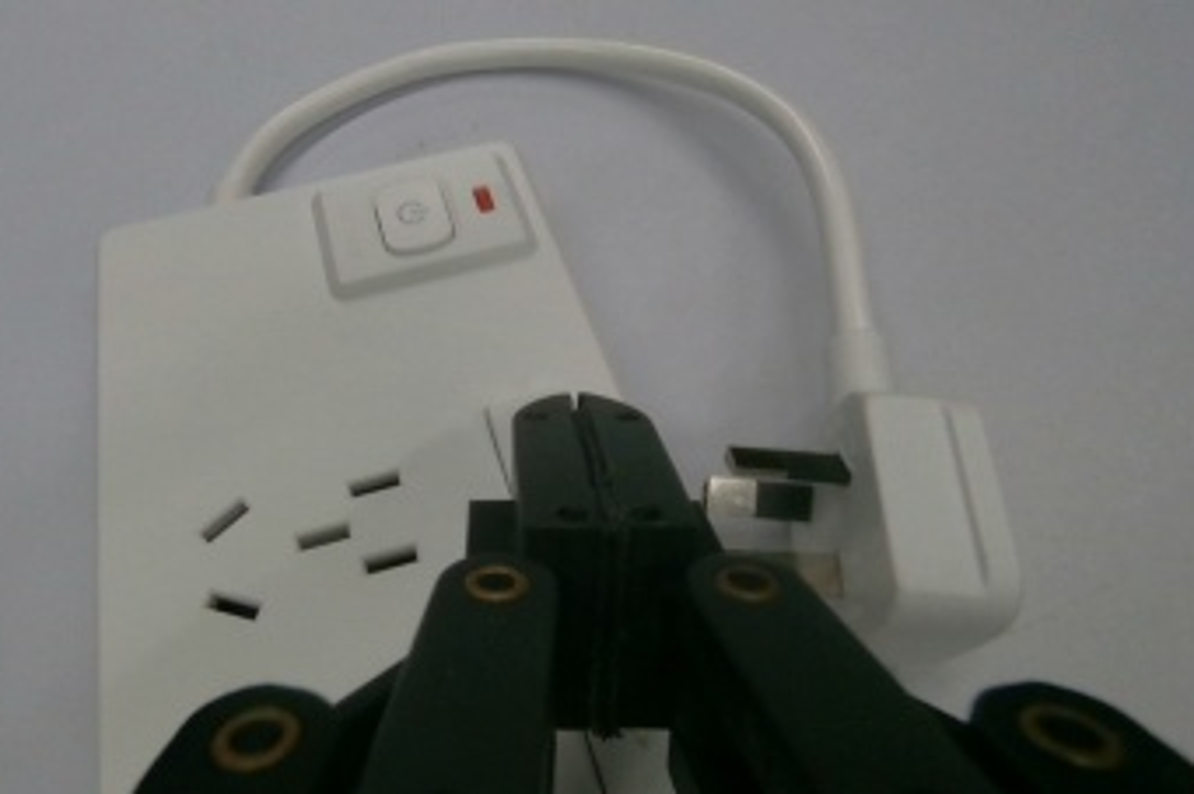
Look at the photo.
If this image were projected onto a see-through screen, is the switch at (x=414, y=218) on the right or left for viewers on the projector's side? left
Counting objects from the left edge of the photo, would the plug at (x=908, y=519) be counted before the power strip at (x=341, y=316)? no
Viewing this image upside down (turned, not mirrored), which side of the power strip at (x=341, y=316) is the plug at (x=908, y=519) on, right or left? left
